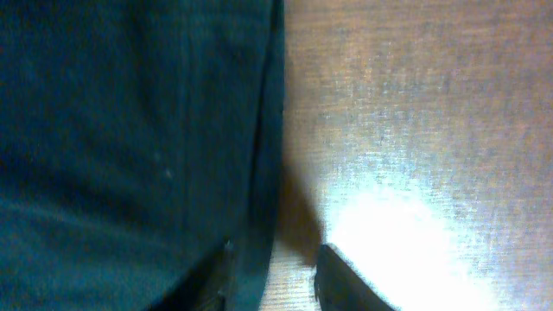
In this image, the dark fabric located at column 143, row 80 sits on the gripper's left.
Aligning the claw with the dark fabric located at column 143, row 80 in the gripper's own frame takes 4.0 centimetres to the left and 5.6 centimetres up.
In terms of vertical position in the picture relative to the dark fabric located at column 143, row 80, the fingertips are further down.
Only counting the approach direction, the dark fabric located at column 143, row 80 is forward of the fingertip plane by 1.5 centimetres.
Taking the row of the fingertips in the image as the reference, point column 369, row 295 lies below it.
